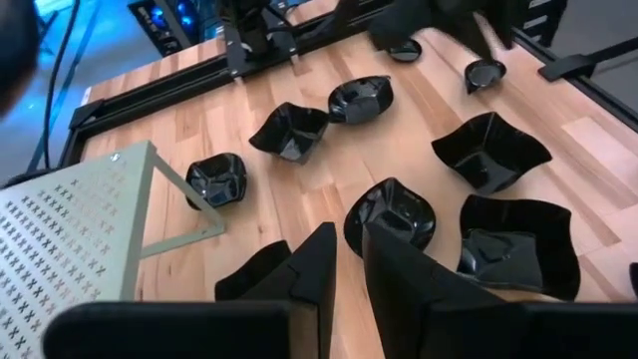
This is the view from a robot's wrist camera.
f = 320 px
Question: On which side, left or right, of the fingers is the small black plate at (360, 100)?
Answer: right

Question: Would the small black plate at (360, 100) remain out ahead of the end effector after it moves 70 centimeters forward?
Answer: nope

